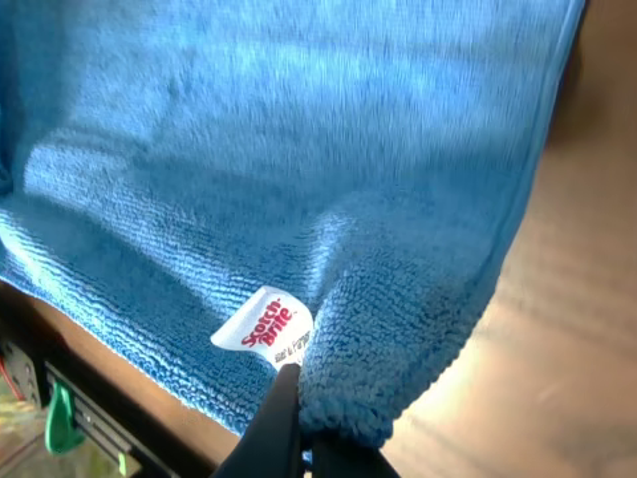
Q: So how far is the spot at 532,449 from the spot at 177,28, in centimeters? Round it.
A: 24 centimeters.
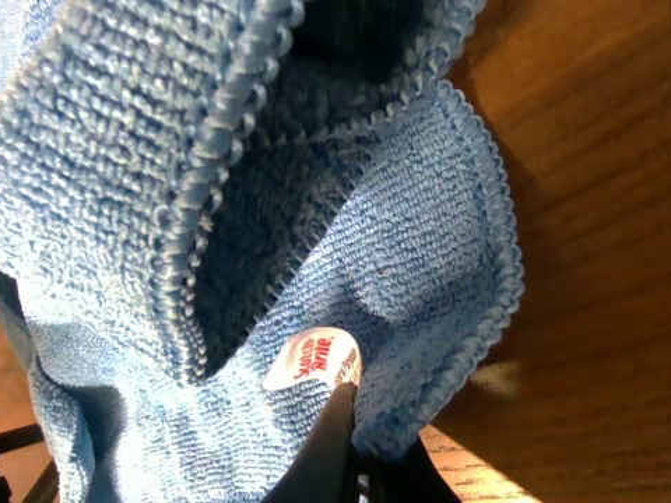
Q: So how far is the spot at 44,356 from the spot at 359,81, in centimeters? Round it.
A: 18 centimeters.
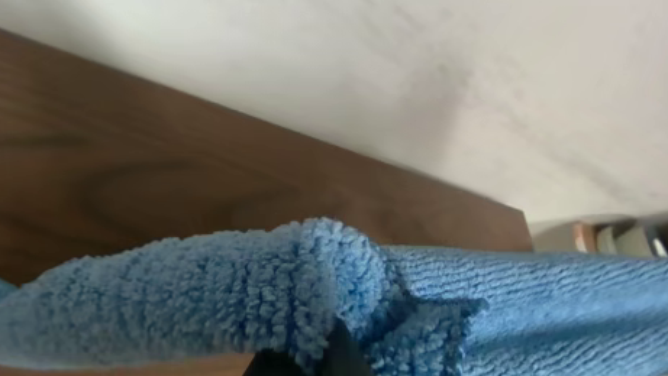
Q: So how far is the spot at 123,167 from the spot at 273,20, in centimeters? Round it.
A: 16 centimeters.
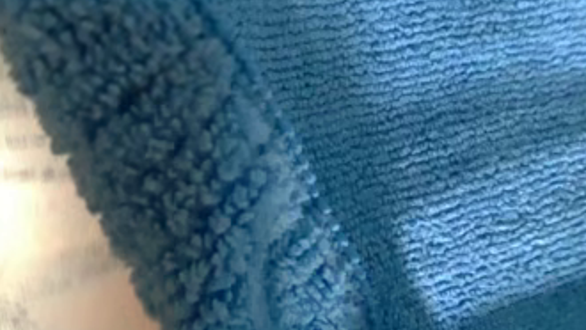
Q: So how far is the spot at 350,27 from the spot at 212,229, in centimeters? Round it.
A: 6 centimeters.
